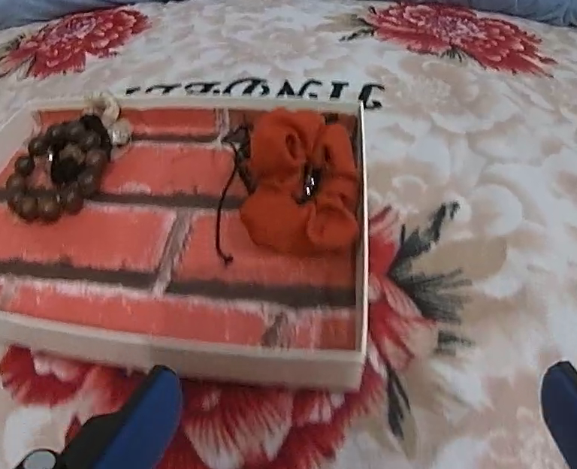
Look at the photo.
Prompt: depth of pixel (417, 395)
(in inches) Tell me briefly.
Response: From the viewpoint of this photo, pixel (417, 395) is 8.8 inches away.

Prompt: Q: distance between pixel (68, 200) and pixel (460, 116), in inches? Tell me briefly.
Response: As the crow flies, pixel (68, 200) to pixel (460, 116) is 13.6 inches.

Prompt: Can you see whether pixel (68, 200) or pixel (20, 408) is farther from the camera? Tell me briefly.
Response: Ranking pixel (68, 200) and pixel (20, 408) by depth, the farther comes out as pixel (68, 200).

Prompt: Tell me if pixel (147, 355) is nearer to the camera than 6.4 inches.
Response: no

